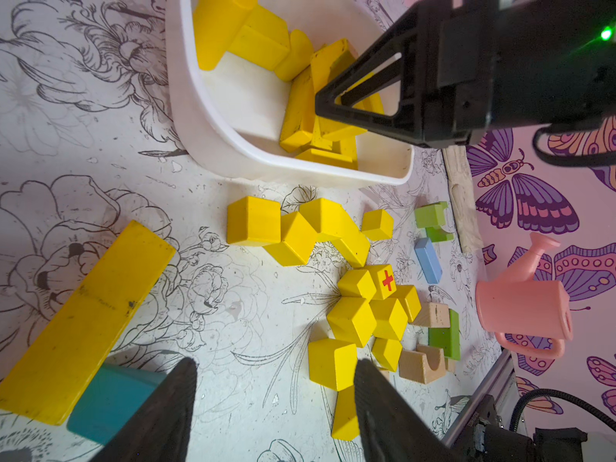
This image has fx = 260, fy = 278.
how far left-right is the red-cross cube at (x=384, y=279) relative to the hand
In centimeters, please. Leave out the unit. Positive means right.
+11
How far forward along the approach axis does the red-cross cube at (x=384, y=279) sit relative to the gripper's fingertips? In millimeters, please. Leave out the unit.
155
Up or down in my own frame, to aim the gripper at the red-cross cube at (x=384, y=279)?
down
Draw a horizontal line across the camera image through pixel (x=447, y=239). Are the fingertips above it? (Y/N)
N
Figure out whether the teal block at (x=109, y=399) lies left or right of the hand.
left
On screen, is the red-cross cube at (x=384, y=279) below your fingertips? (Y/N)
N
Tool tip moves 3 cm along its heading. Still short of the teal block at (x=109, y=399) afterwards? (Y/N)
N
